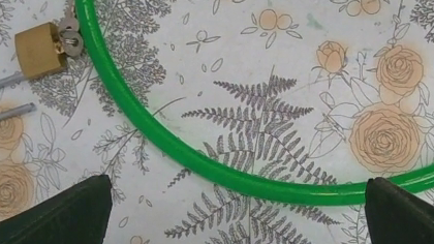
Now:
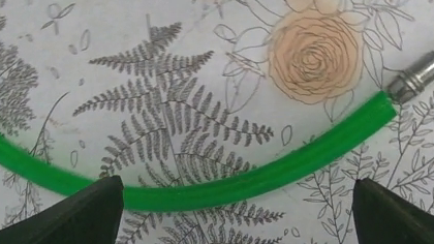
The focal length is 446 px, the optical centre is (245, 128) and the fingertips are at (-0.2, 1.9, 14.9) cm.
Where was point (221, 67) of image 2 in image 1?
[315, 122]
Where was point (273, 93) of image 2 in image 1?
[347, 154]
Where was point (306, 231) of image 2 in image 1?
out of view
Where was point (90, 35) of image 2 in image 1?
[222, 63]
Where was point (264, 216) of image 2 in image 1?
out of view
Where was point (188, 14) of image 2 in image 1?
[304, 77]
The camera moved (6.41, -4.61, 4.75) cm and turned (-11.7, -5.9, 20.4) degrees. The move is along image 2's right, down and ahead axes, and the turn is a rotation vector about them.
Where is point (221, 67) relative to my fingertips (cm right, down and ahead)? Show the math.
In image 1: (315, 122)
Lens distortion: small
Without the rotation = (315, 122) rotated by (11.7, 5.9, -20.4) degrees = (341, -4)
Shift in x = 341 - 221 = 120 px
Pixels from centre = 341 - 245 = 96 px
Depth = (focal length * move right - pixels from centre * move ahead) / shift = (446 * 6.41 - 96 * 4.75) / 120 = (2858.86 - 456) / 120 = 2402.86 / 120 = 20.0 cm
Right of the camera = (x - centre x) * depth / focal length = (221 - 245) * 20.0 / 446 = -1.1 cm
Down from the camera = (y - centre y) * depth / focal length = (67 - 128) * 20.0 / 446 = -2.7 cm
Offset = (right, down, depth) - fingertips = (-1.1, -2.7, 20.0) - (-0.2, 1.9, 14.9) = (-0.9, -4.6, 5.1) cm
Is that point where the fingertips would close? no
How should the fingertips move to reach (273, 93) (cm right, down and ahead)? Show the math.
In image 1: (347, 154)
Lens distortion: small
Without the rotation = (347, 154) rotated by (11.7, 5.9, -20.4) degrees = (384, 16)
Shift in x = 384 - 273 = 111 px
Pixels from centre = 384 - 245 = 139 px
Depth = (focal length * move right - pixels from centre * move ahead) / shift = (446 * 6.41 - 139 * 4.75) / 111 = (2858.86 - 660.25) / 111 = 2198.61 / 111 = 19.8 cm
Right of the camera = (x - centre x) * depth / focal length = (273 - 245) * 19.8 / 446 = 1.2 cm
Down from the camera = (y - centre y) * depth / focal length = (93 - 128) * 19.8 / 446 = -1.6 cm
Offset = (right, down, depth) - fingertips = (1.2, -1.6, 19.8) - (-0.2, 1.9, 14.9) = (1.4, -3.5, 4.9) cm
Is that point where the fingertips would close? no
